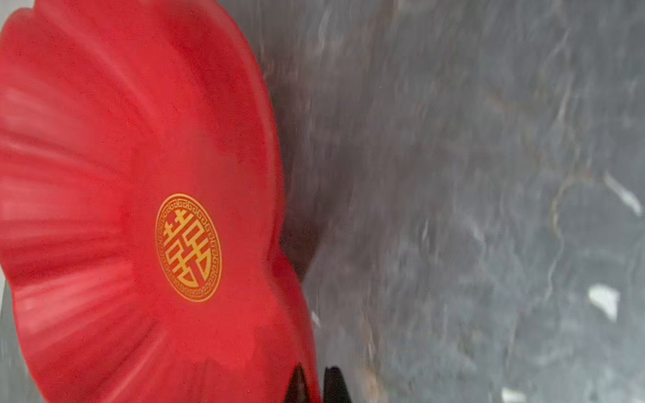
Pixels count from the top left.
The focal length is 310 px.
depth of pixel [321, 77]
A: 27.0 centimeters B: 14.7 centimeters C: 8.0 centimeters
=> B
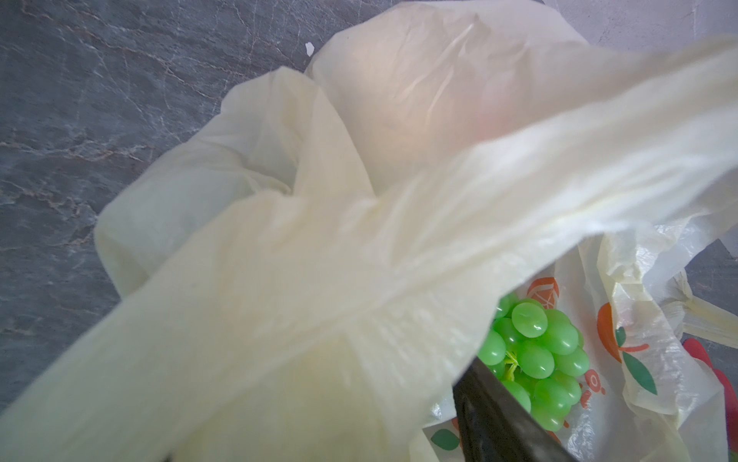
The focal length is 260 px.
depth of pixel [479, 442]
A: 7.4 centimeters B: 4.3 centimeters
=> A
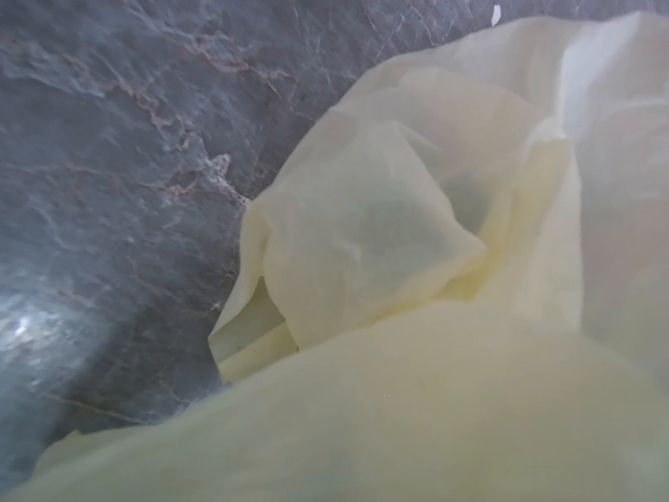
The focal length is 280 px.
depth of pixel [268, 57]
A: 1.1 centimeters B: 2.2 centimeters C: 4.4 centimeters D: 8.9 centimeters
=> D
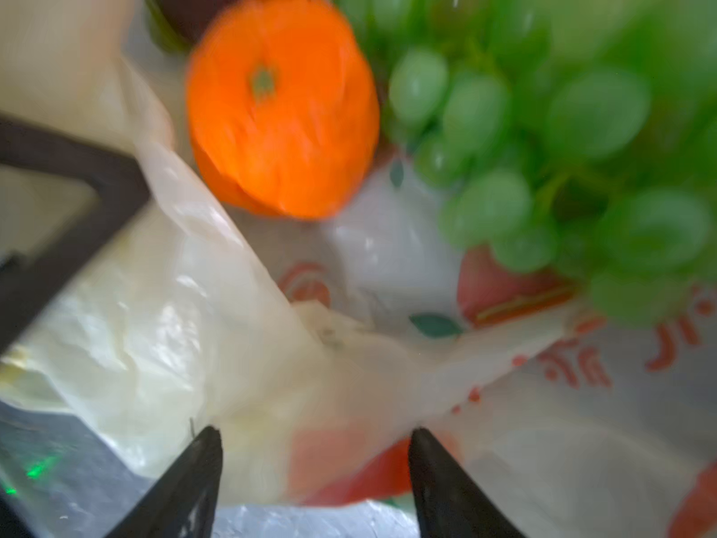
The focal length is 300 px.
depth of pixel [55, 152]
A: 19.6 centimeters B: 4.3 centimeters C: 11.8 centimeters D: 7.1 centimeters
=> D
